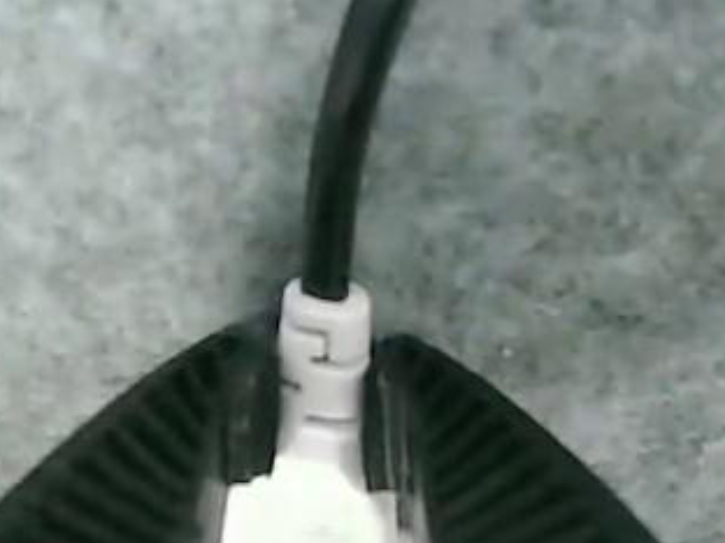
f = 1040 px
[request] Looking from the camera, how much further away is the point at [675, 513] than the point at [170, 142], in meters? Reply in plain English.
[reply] by 0.021 metres
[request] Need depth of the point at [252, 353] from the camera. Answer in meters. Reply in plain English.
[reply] Depth: 0.112 metres.
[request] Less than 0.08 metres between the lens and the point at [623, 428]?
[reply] nope
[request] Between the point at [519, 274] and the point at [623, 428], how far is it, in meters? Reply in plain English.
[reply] Best guess: 0.025 metres.
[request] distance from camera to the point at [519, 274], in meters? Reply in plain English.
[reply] Somewhere near 0.116 metres.
